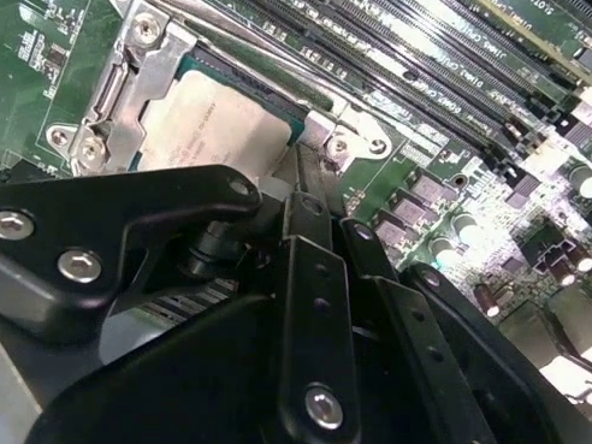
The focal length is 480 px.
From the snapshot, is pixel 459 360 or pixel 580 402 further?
pixel 580 402

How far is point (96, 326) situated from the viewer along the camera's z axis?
0.229ft

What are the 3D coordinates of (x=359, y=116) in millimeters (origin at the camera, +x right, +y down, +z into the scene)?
(21, -35, 155)

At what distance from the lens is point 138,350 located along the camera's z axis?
6.8 centimetres

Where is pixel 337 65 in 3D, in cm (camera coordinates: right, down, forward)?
(1.3, -4.9, 14.7)

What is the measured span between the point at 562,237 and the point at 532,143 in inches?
1.71

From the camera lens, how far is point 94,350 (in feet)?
0.231

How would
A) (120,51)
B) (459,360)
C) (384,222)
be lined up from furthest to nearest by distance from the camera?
(384,222) > (120,51) > (459,360)

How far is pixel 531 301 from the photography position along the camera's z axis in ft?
0.647

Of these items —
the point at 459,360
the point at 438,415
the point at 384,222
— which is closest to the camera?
the point at 438,415

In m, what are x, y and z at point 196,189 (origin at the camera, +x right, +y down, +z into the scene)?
(-0.021, -0.007, 0.101)

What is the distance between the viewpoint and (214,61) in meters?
0.143

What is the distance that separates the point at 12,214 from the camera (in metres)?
0.070

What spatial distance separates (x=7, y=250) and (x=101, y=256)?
0.043 feet

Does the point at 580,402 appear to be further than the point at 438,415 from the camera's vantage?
Yes

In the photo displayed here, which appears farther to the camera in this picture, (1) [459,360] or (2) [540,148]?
(2) [540,148]

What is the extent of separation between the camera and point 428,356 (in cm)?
8.4

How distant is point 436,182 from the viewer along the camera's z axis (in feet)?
0.534

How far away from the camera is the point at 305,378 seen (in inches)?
2.65

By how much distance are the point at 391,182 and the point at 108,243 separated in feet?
0.379

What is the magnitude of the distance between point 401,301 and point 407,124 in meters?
0.080

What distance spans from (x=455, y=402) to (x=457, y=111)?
0.104 metres
